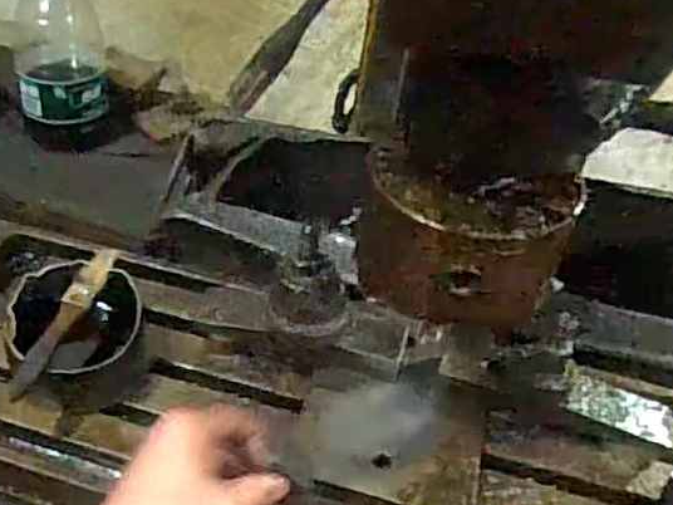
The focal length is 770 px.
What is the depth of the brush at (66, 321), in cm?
57.1
